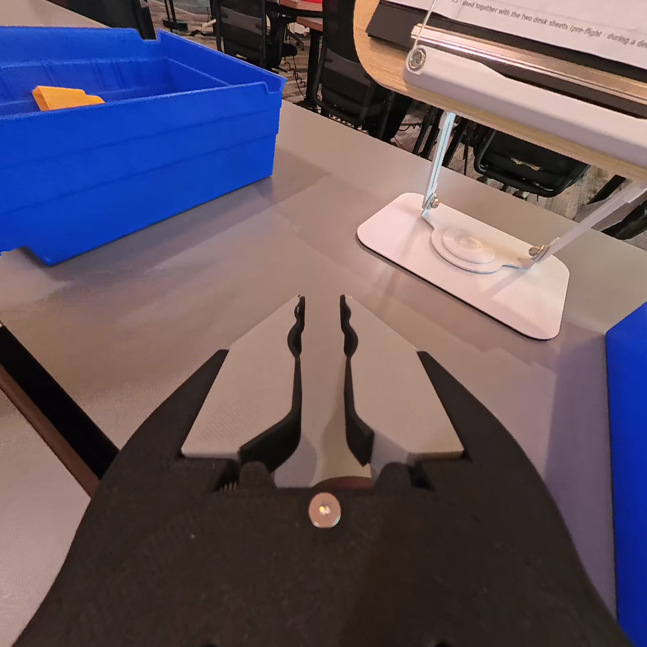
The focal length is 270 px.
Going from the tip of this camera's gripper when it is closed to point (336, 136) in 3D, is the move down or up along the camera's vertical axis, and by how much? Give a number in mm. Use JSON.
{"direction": "up", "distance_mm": 323}

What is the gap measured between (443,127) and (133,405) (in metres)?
0.318

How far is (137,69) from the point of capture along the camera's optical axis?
343 millimetres

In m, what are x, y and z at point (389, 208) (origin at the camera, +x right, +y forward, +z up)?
(0.085, 0.353, 0.150)

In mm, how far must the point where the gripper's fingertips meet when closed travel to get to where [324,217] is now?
206

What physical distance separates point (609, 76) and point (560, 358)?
19.9 cm

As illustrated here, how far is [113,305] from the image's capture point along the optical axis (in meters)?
0.208

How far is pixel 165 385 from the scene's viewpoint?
0.177 meters

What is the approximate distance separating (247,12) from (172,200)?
273.1cm

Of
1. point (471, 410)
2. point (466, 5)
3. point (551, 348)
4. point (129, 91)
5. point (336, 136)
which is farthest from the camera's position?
point (336, 136)

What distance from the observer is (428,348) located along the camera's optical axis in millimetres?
228

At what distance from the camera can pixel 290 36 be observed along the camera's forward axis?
4.321 m

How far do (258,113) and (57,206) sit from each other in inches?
8.14

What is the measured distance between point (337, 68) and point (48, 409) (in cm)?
225.5

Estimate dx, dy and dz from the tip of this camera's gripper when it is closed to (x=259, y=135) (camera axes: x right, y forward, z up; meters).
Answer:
(-0.072, 0.157, 0.200)

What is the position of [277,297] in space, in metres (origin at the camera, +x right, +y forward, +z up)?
(-0.041, 0.238, 0.023)

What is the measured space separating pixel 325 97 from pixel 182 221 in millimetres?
2137

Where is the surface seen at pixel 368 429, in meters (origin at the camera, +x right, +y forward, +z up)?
(0.011, 0.069, -0.027)

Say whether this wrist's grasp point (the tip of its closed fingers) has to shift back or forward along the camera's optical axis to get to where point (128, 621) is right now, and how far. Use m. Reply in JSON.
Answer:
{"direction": "back", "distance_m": 0.115}

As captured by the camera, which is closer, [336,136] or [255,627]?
[255,627]

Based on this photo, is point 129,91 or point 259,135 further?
point 129,91

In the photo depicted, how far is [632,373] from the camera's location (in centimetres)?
21.0

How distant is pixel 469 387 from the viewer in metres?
0.211

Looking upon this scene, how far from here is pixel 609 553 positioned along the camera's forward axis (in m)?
0.155

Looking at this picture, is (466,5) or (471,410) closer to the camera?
(471,410)

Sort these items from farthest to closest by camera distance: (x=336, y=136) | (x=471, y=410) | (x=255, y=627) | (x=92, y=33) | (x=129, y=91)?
(x=336, y=136)
(x=129, y=91)
(x=92, y=33)
(x=471, y=410)
(x=255, y=627)

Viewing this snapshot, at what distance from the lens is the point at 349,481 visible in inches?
6.25
